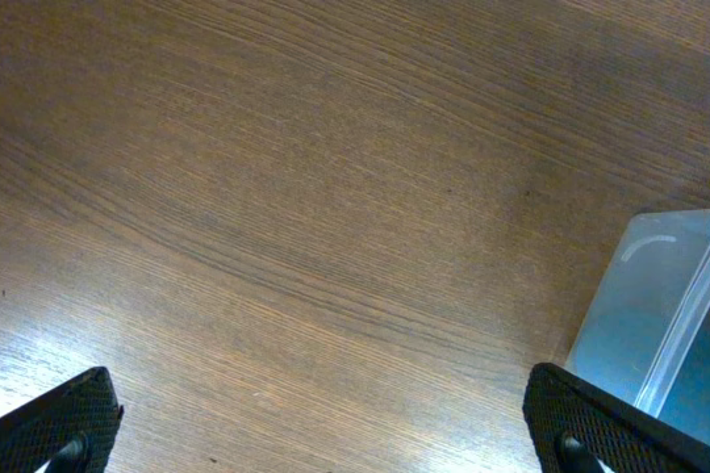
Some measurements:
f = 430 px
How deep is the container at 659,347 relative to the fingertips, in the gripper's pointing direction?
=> 0.092 m
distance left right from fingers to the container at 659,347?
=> right 0.165 m
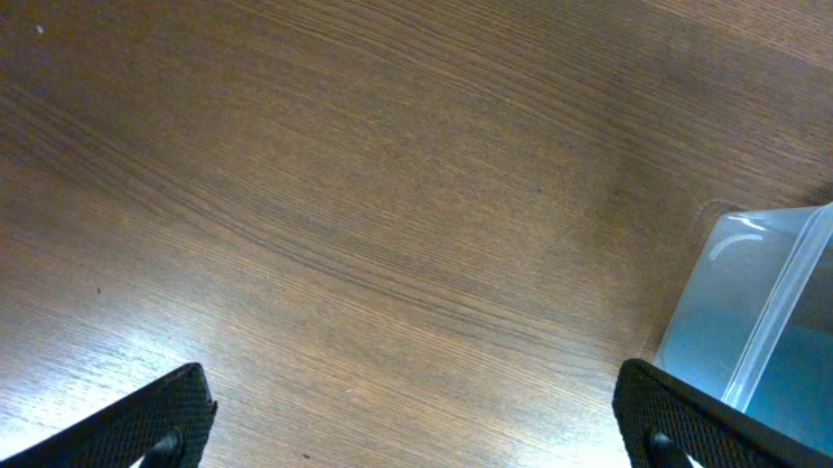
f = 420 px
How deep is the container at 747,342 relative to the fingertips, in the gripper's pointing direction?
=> 0.093 m
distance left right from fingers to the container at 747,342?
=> right 0.165 m
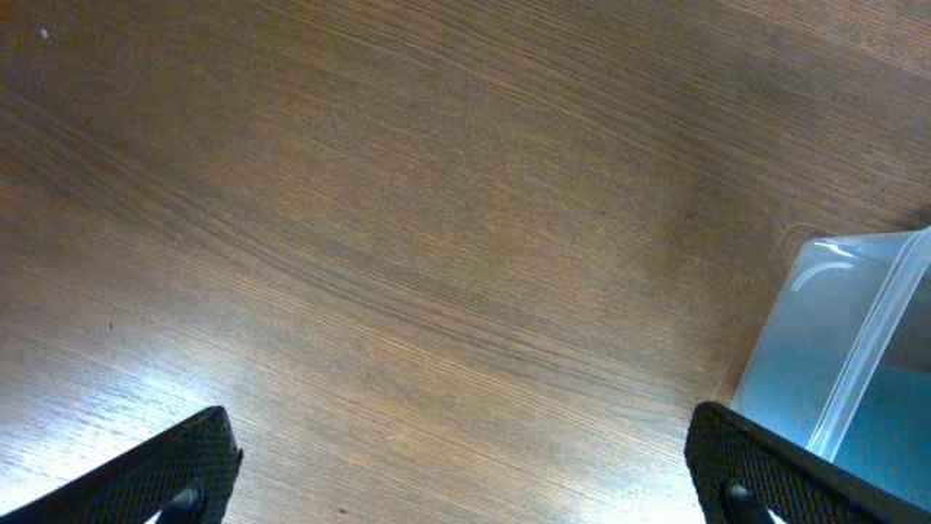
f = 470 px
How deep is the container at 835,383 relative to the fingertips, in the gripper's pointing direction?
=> 0.093 m
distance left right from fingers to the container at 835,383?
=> right 0.165 m
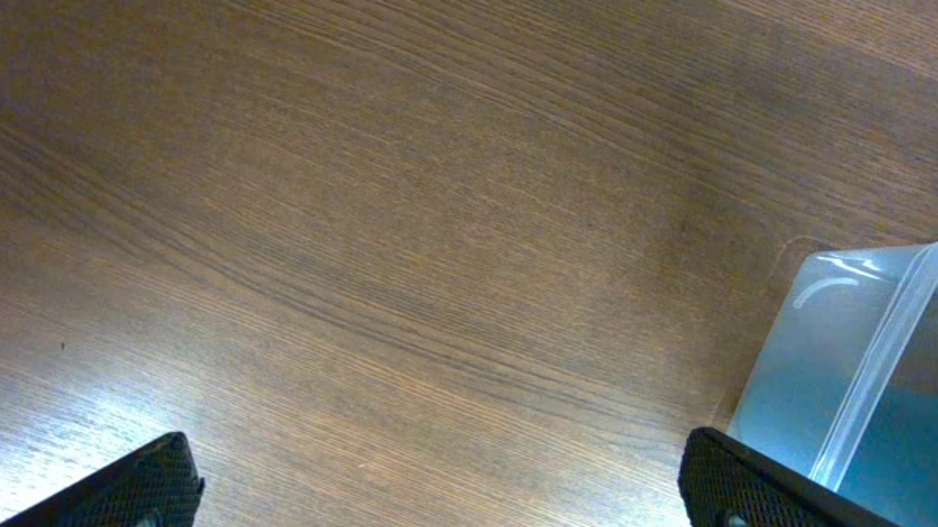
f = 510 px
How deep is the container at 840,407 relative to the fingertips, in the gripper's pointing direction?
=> 0.095 m
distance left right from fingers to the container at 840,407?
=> right 0.168 m
